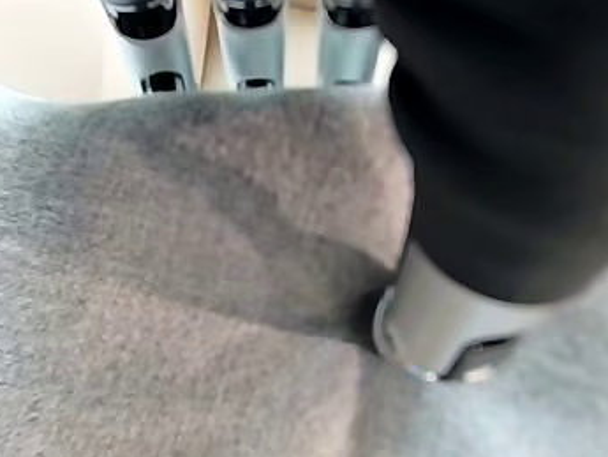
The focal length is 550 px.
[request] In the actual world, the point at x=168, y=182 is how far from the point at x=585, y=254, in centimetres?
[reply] 8.8 cm or so.
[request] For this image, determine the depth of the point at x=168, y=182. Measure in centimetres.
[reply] The camera is 12.5 cm from the point at x=168, y=182.
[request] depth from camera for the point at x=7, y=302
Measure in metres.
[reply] Around 0.118 m.
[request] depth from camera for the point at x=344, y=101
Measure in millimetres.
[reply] Around 124 mm.
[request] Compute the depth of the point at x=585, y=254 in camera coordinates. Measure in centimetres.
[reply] The camera is 7.0 cm from the point at x=585, y=254.
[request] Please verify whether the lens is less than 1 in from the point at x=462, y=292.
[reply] nope
